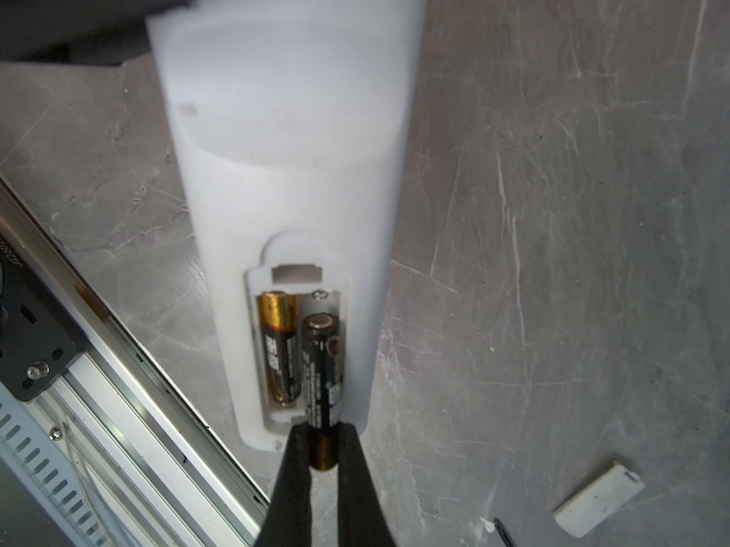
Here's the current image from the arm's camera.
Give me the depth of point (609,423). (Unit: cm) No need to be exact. 24 cm from the camera.
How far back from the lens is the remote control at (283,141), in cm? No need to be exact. Depth: 6 cm.
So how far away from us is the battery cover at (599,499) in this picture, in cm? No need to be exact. Looks like 24 cm.
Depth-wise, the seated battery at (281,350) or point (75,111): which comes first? The closer one is the seated battery at (281,350).
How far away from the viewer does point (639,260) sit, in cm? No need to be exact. It's about 23 cm away.
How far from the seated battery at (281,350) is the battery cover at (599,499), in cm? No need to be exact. Just about 27 cm.
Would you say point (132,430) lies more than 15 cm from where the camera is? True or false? true
